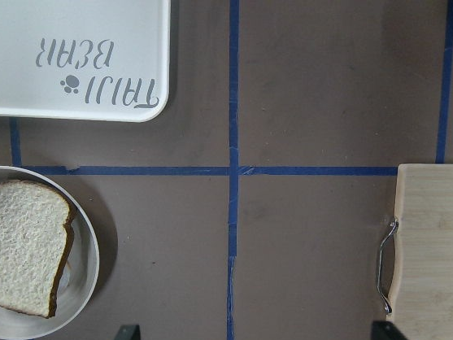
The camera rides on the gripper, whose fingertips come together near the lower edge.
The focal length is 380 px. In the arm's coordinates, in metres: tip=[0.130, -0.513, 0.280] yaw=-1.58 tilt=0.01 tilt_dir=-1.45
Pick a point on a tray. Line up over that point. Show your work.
Tray: pixel (56, 58)
Going straight down, the gripper lands at: (234, 223)
Gap right in the image ≈ -0.191 m
Gap up in the image ≈ 0.185 m
Image right, in the arm's axes = (cos(yaw), sin(yaw)) = (cos(-1.58), sin(-1.58)) = (-0.009, -1.000)
Image up, in the arm's axes = (-sin(yaw), cos(yaw)) = (1.000, -0.009)
Move = gap right × image right + gap up × image up = -0.191 × (-0.009, -1.000) + 0.185 × (1.000, -0.009) = (0.187, 0.189) m
Goal = tip + move = (0.130, -0.513) + (0.187, 0.189) = (0.317, -0.324) m
Distance to move = √(0.187² + 0.189²) = 0.266 m
Lined up before moving (within 0.02 m)? 0.266 ≥ 0.02, so no
